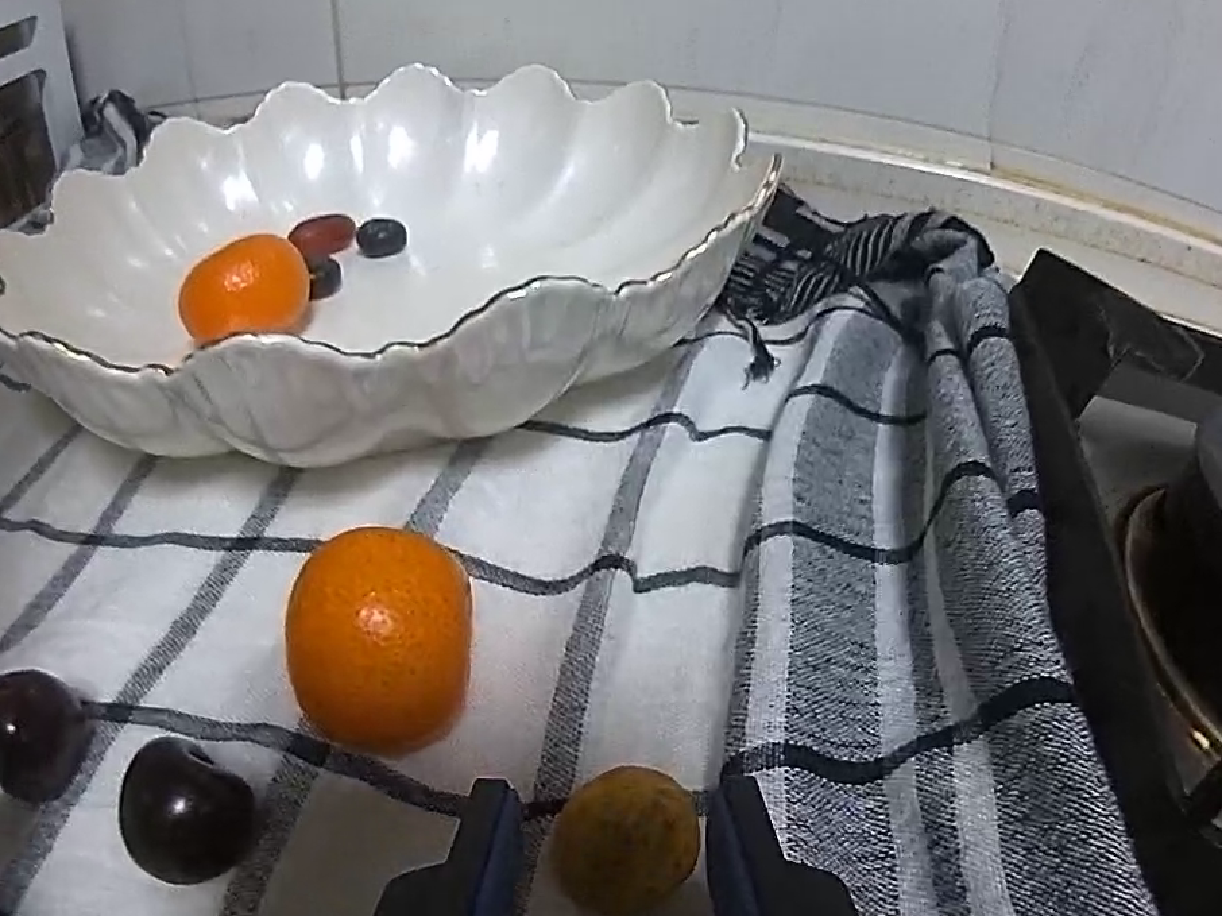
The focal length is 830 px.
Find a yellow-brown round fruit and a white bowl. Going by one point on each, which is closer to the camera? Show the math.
Yellow-brown round fruit: pixel (627, 833), depth ~ 13.7 cm
White bowl: pixel (575, 236), depth ~ 33.1 cm
Depths: 13.7 < 33.1
Closer: yellow-brown round fruit
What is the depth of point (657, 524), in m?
0.219
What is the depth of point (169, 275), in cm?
29.7
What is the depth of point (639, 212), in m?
0.320
